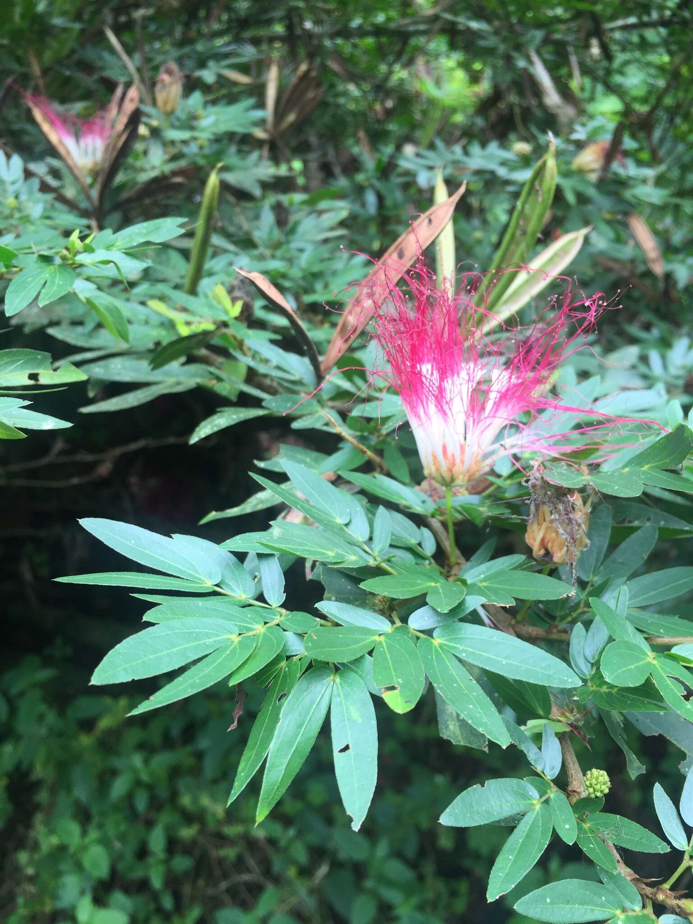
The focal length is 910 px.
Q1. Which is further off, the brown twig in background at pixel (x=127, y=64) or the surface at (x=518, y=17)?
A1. The surface at (x=518, y=17) is the farther one.

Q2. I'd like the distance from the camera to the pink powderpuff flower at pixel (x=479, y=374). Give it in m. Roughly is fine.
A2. Close to 0.34 meters.

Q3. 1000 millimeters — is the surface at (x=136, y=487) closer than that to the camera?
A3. yes

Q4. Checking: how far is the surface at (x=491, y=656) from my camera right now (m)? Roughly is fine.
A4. 0.26 meters or so.

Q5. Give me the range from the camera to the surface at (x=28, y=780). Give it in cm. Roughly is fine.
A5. 69 centimeters, roughly.

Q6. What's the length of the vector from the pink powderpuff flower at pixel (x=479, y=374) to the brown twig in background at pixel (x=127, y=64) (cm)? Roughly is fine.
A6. roughly 32 centimeters

